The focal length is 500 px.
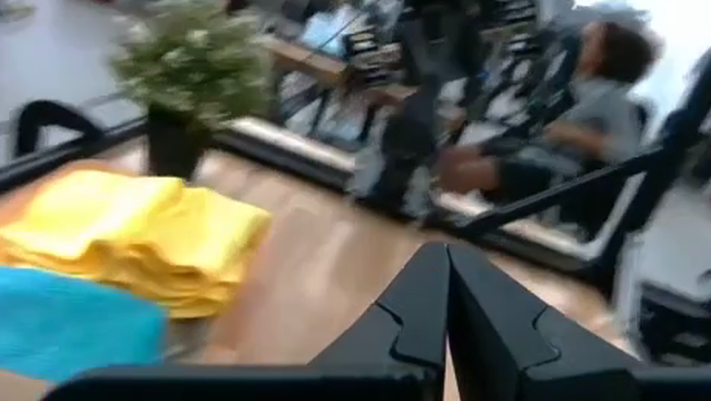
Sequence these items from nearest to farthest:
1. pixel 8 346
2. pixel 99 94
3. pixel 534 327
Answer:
pixel 534 327
pixel 8 346
pixel 99 94

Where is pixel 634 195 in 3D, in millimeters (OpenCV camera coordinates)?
(424, -8, 718)

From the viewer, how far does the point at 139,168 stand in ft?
2.127

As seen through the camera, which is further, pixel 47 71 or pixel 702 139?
pixel 47 71

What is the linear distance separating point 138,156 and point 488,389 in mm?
679

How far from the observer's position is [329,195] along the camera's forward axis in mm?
764

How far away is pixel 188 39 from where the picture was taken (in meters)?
0.567

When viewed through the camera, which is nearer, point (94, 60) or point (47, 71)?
point (47, 71)

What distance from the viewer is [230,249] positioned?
16.29 inches

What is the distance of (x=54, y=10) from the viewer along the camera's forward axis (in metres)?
4.185

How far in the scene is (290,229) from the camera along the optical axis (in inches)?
24.98

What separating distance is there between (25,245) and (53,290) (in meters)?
0.053

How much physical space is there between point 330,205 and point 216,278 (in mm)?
359

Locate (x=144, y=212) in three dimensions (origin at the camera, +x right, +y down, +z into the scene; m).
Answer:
(-0.163, 0.008, 0.408)

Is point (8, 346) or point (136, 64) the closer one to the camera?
point (8, 346)

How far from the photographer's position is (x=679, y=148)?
2.193 ft

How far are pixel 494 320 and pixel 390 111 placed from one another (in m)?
0.663

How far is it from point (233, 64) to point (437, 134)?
29.6 centimetres

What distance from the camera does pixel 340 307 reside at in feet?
1.723

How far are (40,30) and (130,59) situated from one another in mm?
3795

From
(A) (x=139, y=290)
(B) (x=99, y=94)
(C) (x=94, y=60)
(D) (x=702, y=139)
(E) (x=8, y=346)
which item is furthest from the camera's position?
(C) (x=94, y=60)

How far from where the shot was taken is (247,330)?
0.453 m

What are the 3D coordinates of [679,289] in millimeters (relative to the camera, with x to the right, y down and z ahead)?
(571, 157, 827)
